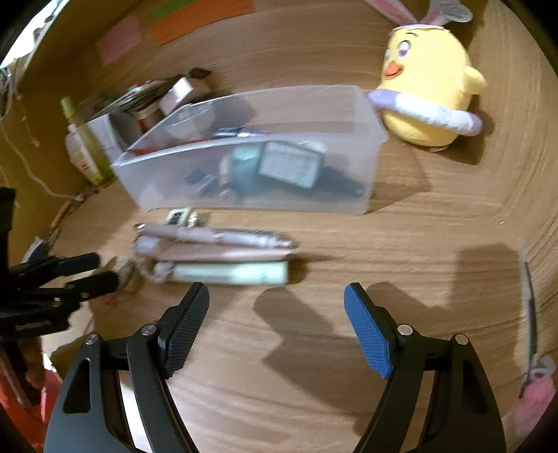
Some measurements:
<question>The spot at pixel [165, 87] — depth in cm?</question>
<answer>27.0 cm.</answer>
<question>The spot at pixel [215, 197] closer than the spot at pixel [215, 232]?</question>
<answer>No.</answer>
<question>Are the camera and the spot at pixel [368, 85] separated by more than 50 cm?</question>
<answer>No.</answer>
<question>How far away does the spot at pixel [244, 230] sit from the point where this was shot in cm?</question>
<answer>18.4 cm.</answer>
<question>The spot at pixel [303, 215] closer than 8.1 cm to the lens?</question>
<answer>No.</answer>
<question>Work out how far the spot at pixel [132, 172] is from the camera's viewpoint. Report lengths in cm.</question>
<answer>18.4 cm.</answer>
